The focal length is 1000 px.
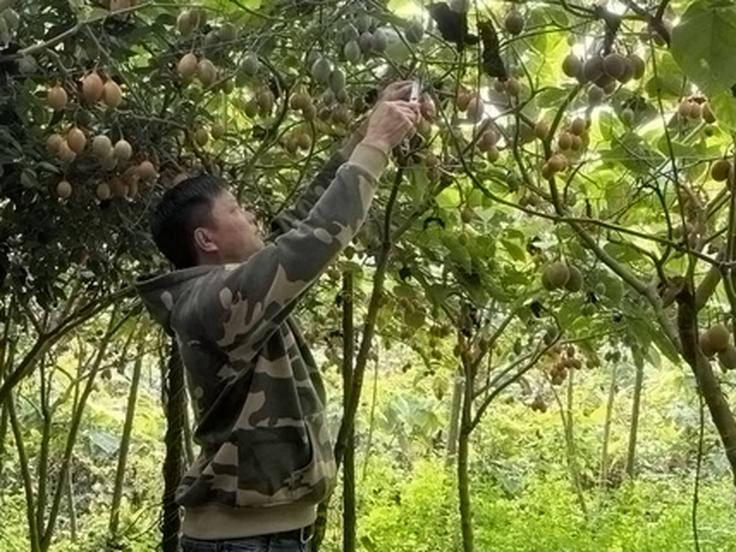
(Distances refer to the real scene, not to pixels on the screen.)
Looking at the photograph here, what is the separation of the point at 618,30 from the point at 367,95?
885mm

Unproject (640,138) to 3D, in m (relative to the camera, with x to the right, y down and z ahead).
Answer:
(0.66, -0.34, 2.50)

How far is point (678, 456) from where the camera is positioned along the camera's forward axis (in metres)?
12.3

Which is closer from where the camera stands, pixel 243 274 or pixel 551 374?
pixel 243 274

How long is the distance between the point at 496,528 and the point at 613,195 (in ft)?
12.7

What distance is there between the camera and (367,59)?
92.4 inches

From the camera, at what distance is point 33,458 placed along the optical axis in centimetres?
837

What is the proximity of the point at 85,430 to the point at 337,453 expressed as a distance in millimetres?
6519

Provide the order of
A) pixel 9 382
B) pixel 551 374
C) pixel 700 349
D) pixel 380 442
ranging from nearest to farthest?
pixel 700 349 → pixel 9 382 → pixel 551 374 → pixel 380 442

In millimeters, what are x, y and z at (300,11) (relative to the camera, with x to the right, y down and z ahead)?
(-158, -619, 2305)

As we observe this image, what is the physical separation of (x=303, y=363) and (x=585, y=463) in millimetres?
8693

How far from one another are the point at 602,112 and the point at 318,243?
5.39 ft

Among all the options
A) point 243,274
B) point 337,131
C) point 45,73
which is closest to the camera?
point 243,274

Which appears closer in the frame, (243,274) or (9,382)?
(243,274)

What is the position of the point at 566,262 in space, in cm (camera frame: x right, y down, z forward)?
(55, -4, 287)

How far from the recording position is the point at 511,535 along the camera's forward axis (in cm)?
614

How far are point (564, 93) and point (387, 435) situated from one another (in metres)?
8.80

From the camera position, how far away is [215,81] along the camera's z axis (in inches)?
96.7

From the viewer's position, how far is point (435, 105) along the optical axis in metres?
2.33

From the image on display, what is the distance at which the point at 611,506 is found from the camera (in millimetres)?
7518

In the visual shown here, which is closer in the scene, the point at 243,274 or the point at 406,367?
the point at 243,274

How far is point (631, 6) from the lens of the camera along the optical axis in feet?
4.76

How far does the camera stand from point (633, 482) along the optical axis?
8.28 m
